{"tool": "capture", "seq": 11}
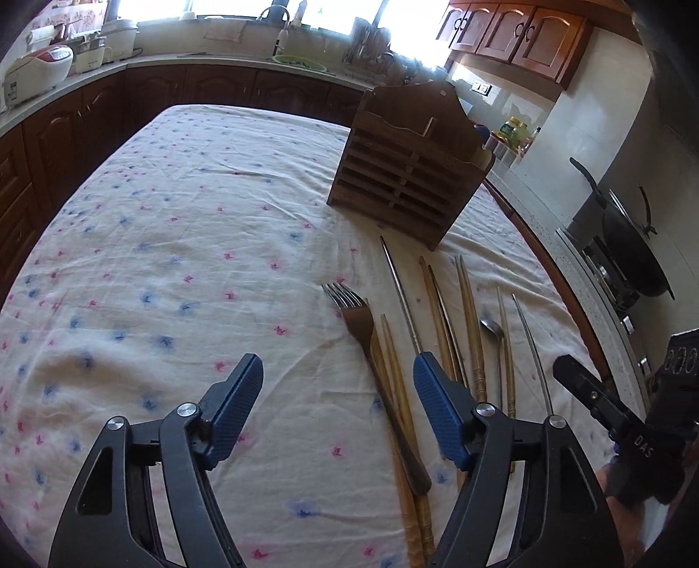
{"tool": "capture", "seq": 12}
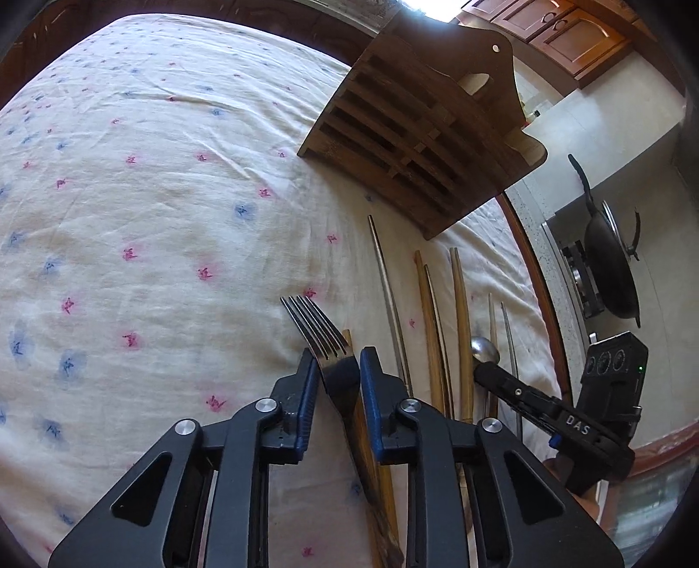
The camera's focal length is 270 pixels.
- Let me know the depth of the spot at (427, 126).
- 14.9 cm
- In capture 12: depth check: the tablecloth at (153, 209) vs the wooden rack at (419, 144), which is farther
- The wooden rack
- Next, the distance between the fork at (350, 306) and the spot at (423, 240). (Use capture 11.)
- 15.3 cm
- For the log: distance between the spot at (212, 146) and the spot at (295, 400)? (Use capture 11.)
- 34.0 cm
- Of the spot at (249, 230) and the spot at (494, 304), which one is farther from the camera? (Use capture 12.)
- The spot at (494, 304)
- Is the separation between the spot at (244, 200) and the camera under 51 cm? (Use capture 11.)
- Yes
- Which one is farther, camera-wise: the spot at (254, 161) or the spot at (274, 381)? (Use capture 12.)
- The spot at (254, 161)
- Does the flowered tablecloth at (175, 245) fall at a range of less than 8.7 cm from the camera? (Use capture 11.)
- No
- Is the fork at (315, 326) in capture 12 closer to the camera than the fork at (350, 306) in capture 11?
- Yes
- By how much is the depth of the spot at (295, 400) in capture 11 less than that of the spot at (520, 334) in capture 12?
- 13.8 cm
